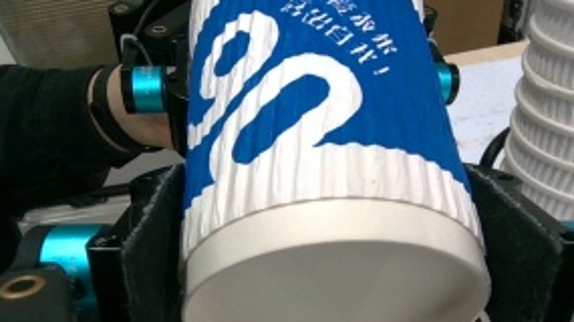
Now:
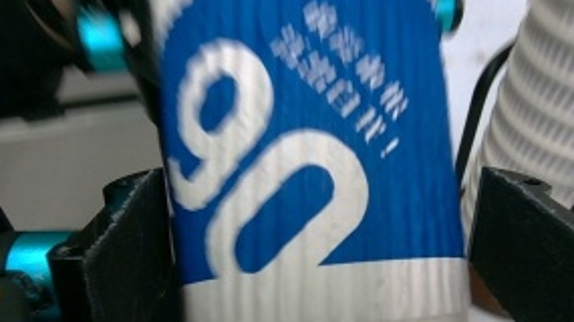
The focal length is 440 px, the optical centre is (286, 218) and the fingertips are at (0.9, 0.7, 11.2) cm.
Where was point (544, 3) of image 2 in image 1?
[527, 95]
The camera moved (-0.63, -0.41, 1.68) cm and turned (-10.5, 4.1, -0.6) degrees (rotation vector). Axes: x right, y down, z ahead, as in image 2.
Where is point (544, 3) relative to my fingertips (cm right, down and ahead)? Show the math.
In image 1: (527, 95)
Lens distortion: small
Without the rotation = (527, 95) rotated by (10.5, -4.1, 0.6) degrees = (504, 11)
Shift in x = 504 - 544 = -40 px
Pixels from centre = 504 - 286 = 218 px
Depth = (focal length × move right - pixels from centre × move ahead) / shift = (440 × (-0.63) - 218 × 1.68) / (-40) = (-277.2 - 366.24) / (-40) = -643.44 / (-40) = 16.1 cm
Right of the camera ≈ 9.6 cm
Down from the camera ≈ -8.0 cm
From the fingertips = (right, down, depth) - fingertips = (9.6, -8.0, 16.1) - (0.9, 0.7, 11.2) = (8.7, -8.7, 4.9) cm
Between the fingers? no
